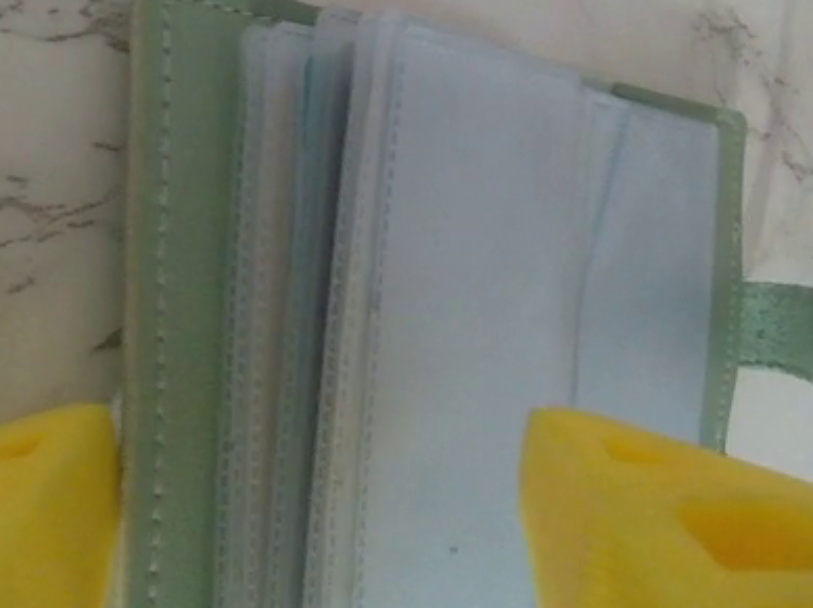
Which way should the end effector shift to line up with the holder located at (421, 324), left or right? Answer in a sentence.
Horizontally, the holder located at (421, 324) is offset from the gripper to the right.
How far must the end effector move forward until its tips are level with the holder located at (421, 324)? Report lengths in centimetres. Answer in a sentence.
The axial distance from the jaws to the holder located at (421, 324) is 1.8 centimetres.
